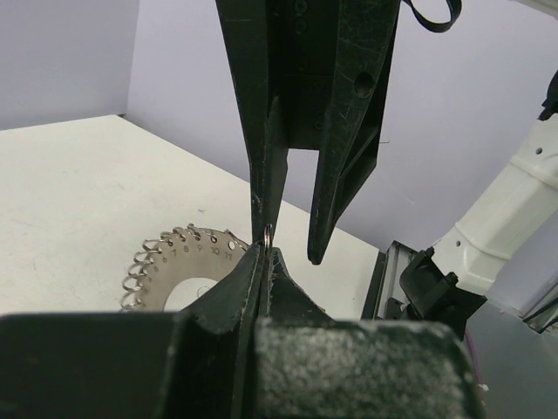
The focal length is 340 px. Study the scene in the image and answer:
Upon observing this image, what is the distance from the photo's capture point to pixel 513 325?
0.63 m

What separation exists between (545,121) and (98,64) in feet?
2.67

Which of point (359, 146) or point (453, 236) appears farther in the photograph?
point (453, 236)

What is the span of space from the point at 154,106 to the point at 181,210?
15.51 inches

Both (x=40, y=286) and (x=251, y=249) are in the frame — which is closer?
(x=251, y=249)

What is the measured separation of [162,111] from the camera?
2.772ft

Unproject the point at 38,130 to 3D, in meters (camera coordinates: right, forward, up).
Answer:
(-0.462, 0.657, 0.161)

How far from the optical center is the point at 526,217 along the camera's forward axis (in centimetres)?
34.4

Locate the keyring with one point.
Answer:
(179, 263)

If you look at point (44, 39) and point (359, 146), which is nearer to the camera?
point (359, 146)

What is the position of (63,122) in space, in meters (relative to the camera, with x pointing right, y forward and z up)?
(-0.453, 0.718, 0.192)

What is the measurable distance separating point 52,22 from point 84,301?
545 mm

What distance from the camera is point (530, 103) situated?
56.3 cm

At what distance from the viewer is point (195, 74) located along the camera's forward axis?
77.6 cm

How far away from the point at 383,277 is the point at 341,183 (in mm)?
507

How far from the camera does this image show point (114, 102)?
844mm

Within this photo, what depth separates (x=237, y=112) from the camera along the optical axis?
2.532ft

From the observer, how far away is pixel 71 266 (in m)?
0.41
